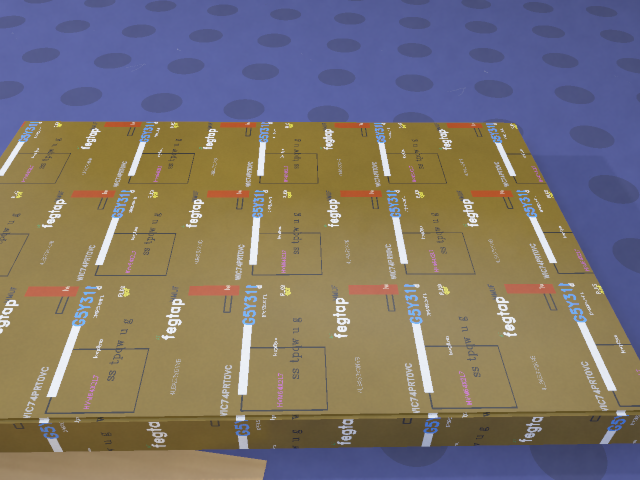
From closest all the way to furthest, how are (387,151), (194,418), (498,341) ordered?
(194,418)
(498,341)
(387,151)

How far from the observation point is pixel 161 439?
0.177 m

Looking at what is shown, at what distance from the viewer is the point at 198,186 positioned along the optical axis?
0.828 feet

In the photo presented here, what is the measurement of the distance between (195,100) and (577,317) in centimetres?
23.7

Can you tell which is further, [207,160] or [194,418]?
[207,160]

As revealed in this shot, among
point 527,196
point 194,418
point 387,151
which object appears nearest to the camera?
point 194,418

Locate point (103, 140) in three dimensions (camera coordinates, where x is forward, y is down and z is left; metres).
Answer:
(0.278, -0.046, 0.101)

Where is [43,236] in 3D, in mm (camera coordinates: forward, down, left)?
(227, -1, 105)

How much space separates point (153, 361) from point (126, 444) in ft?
0.082

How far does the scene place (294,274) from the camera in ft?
0.703

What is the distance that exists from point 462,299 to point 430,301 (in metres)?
0.011

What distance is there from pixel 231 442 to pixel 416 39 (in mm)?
322

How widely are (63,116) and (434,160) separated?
0.665ft

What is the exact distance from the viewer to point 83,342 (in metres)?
0.189

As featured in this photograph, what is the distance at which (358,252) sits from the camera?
224 millimetres

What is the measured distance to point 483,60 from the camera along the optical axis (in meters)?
0.391

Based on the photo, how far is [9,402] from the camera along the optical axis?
173mm

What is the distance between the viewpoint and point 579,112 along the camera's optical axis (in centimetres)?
34.1

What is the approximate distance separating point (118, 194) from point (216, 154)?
48 mm

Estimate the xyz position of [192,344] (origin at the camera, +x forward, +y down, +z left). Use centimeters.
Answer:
(19.0, 3.3, 4.0)

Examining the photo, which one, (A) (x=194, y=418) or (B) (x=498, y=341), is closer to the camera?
(A) (x=194, y=418)

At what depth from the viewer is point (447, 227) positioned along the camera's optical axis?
0.235 metres

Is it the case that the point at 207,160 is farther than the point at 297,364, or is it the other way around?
the point at 207,160
